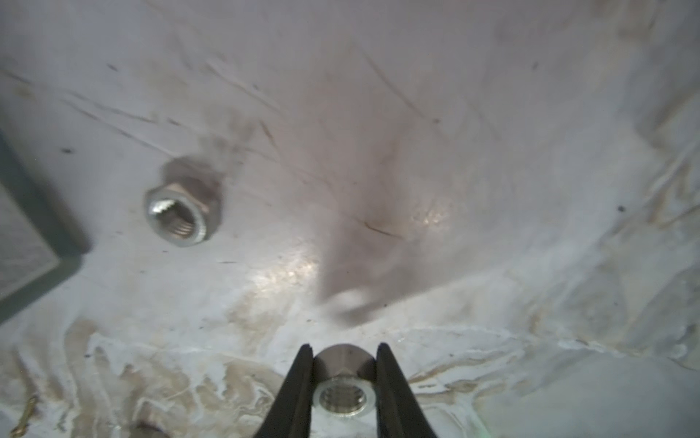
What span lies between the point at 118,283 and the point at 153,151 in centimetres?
6.5

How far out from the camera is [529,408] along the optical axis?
0.132 metres

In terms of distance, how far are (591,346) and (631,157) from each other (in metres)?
0.083

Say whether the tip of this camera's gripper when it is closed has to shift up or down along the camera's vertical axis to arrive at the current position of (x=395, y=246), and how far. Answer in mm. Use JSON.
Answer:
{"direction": "up", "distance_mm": 40}

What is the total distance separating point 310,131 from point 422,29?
1.67 inches

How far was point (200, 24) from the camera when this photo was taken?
7.1 centimetres

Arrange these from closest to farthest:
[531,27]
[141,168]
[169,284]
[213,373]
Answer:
1. [531,27]
2. [141,168]
3. [169,284]
4. [213,373]

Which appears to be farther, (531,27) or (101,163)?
(101,163)

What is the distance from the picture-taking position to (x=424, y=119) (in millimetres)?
78

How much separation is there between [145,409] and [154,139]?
0.521 ft

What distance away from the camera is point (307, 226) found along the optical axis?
95 mm

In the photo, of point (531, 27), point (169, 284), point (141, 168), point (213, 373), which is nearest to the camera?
point (531, 27)

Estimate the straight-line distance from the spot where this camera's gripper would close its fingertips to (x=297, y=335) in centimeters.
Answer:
3.3

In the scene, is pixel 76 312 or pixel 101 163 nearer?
pixel 101 163

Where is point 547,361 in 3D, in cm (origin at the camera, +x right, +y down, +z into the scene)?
(9.7, 6.4, 11.7)

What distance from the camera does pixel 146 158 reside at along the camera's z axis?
0.288ft

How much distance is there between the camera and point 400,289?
105 millimetres

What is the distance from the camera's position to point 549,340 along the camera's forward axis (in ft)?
0.368

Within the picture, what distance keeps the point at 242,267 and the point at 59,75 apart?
3.27 inches

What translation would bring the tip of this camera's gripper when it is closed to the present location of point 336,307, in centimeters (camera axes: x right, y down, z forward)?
(-0.3, -1.3, 1.6)

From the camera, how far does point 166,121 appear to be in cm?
8.2

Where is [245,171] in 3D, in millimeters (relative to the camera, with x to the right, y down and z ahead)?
(-36, -16, 88)

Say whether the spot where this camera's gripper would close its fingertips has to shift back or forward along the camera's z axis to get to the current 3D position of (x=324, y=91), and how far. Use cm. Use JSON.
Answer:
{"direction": "back", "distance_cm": 1.8}

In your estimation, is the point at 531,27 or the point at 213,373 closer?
the point at 531,27

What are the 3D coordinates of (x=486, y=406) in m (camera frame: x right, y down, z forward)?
(0.076, 0.095, 0.132)

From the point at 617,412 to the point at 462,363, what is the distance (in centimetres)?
9.2

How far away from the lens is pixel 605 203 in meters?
0.086
